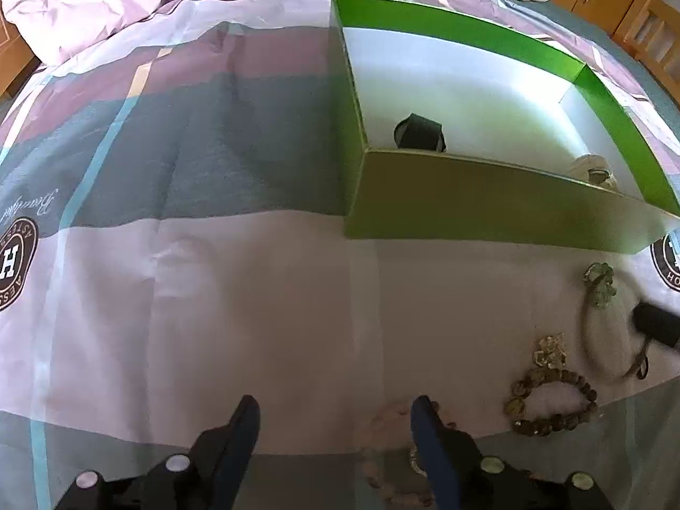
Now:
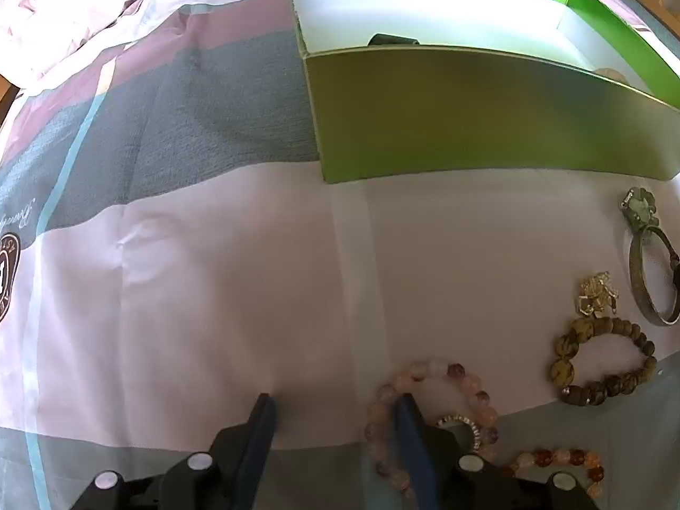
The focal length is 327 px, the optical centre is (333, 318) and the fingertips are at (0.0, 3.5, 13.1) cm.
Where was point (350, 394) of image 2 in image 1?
[348, 418]
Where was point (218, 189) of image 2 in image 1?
[251, 226]
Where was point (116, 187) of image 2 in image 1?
[150, 201]
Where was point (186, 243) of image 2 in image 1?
[218, 270]
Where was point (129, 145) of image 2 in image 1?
[164, 162]
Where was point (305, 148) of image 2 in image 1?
[330, 203]
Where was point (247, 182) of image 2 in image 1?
[277, 225]
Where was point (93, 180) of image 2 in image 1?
[125, 187]
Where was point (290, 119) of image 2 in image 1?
[317, 174]
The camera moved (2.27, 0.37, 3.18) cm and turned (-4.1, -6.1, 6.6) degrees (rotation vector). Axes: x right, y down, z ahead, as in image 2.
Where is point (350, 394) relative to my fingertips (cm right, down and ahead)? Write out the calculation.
Same point in image 1: (348, 418)
Lens distortion: small
Corrected for the turn = (348, 418) rotated by (4.1, 6.1, -6.6) degrees = (393, 390)
Parallax in x = 393 - 350 = 43 px
Pixels from centre = 393 - 333 = 60 px
Depth = (focal length × move right - pixels from centre × move ahead) / parallax = (327 × 2.27 - 60 × 3.18) / 43 = (742.29 - 190.8) / 43 = 551.49 / 43 = 12.8 cm
Right of the camera = (x - centre x) × depth / focal length = (350 - 333) × 12.8 / 327 = 0.7 cm
Down from the camera = (y - centre y) × depth / focal length = (394 - 318) × 12.8 / 327 = 3.0 cm
Offset = (right, down, depth) - fingertips = (0.7, 3.0, 12.8) - (0.0, 3.5, 13.1) = (0.7, -0.5, -0.3) cm
Between the fingers? yes
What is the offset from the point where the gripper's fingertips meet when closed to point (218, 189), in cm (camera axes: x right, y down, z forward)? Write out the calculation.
Same point in image 1: (251, 226)
Lens distortion: too large to triangulate
Depth ≈ 14.6 cm
Right of the camera ≈ -5.7 cm
Down from the camera ≈ -6.5 cm
Offset = (right, down, depth) - fingertips = (-5.7, -6.5, 14.6) - (0.0, 3.5, 13.1) = (-5.7, -10.0, 1.5) cm
Between the fingers? no
